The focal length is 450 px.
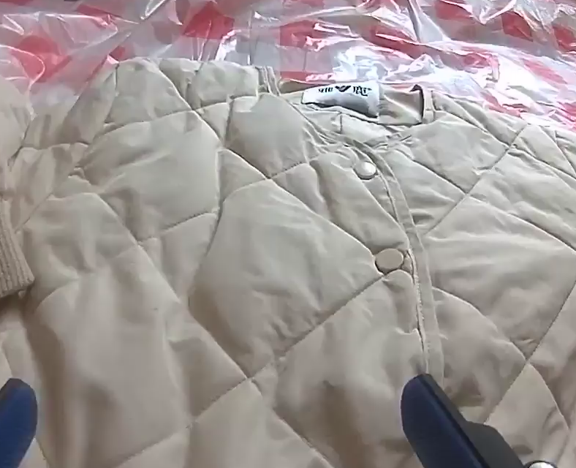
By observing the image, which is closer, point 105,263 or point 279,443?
point 279,443

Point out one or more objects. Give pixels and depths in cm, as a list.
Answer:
- pink-and-white checked plastic sheet (474, 10): 57.3 cm
- cream quilted jacket (232, 295): 21.5 cm

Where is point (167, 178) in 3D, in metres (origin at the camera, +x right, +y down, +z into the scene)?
(-0.073, -0.035, 0.271)

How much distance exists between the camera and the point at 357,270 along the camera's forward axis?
0.234 m

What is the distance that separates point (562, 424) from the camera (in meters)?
0.180

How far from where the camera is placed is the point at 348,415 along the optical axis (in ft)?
0.567

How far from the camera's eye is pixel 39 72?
1.228 ft

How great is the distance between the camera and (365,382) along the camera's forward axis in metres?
0.182

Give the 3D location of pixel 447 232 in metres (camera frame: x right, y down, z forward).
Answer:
(0.098, -0.002, 0.263)

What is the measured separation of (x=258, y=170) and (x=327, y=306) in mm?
115

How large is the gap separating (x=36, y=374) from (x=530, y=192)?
1.105ft

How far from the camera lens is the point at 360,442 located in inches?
6.52

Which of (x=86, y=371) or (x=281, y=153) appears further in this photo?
(x=281, y=153)

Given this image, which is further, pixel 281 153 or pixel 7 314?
pixel 281 153

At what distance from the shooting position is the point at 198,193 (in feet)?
0.869

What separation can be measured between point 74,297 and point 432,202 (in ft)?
0.730

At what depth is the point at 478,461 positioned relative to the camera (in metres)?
0.079

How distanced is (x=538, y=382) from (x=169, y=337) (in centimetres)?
18.4
